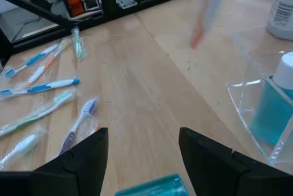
In the end effector frame, the vertical misalignment between the approach axis and the white cap at (292, 70) is 0.031 m up.
The off-center distance of the cup at (261, 114) from the gripper centerline is 0.123 m to the right.
Measured against the claw, the white cap at (292, 70) lies right.
The approach-axis offset between the TCP and the white cap at (292, 70) is 0.037 m.
The forward distance from the fingertips along the gripper's axis to the cup at (261, 114) is 0.068 m.
